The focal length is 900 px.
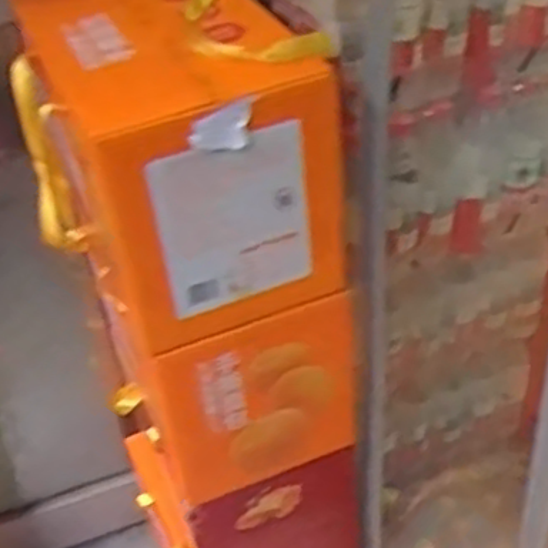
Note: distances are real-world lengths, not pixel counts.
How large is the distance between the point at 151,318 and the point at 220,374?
0.115 metres

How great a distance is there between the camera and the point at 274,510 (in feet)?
4.010

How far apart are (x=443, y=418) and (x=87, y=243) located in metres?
0.678

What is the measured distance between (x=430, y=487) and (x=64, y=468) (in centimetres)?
74.5

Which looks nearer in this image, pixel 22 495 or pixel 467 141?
pixel 467 141

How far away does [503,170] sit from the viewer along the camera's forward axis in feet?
3.945

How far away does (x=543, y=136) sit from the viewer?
1.201m

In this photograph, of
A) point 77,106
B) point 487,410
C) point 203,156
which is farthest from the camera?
point 487,410

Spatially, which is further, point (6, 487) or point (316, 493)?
point (6, 487)

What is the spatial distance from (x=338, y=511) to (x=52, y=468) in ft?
2.616

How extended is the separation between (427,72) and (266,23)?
0.215m

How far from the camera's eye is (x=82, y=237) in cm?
119.7

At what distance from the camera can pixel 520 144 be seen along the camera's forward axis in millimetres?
1192

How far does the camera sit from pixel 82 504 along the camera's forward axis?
1758mm

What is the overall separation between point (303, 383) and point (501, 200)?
373 mm

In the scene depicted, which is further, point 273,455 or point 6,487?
point 6,487

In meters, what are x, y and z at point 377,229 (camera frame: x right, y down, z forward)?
(0.116, -0.050, 1.012)

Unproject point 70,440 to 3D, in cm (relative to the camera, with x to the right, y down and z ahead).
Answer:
(-42.5, 34.7, 184.9)

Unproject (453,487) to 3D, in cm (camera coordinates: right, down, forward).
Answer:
(31.3, 37.3, 155.8)

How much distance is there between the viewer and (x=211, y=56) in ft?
2.865

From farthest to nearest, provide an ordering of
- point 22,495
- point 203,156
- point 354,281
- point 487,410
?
point 22,495 → point 487,410 → point 354,281 → point 203,156

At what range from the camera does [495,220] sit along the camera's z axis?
1229mm

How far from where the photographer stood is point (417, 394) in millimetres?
1397
